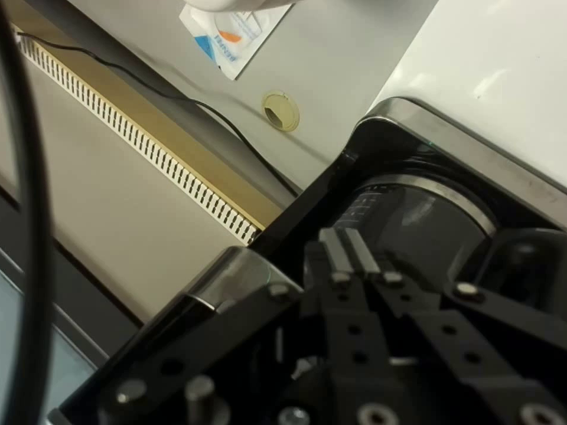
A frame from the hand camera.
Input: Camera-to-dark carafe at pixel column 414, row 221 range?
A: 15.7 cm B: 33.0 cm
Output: B
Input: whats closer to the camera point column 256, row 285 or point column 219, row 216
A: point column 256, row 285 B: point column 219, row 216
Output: A
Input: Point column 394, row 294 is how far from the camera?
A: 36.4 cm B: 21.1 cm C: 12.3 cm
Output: C
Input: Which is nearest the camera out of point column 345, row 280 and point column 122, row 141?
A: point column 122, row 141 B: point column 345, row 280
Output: B
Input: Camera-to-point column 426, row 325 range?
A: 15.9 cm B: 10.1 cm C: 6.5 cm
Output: B
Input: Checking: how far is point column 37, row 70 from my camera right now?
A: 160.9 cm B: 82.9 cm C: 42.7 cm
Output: B
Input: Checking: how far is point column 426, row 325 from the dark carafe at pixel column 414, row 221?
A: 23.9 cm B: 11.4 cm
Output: A
